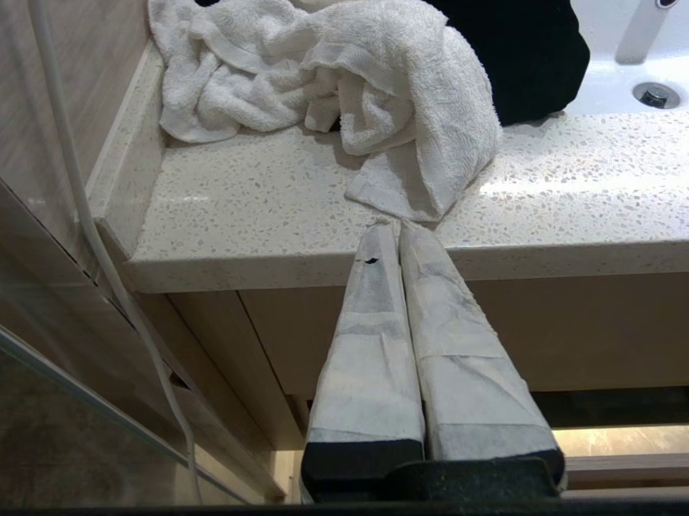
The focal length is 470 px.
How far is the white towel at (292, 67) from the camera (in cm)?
36.9
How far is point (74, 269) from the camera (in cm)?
27.9
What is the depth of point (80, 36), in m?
0.285
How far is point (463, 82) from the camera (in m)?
0.307
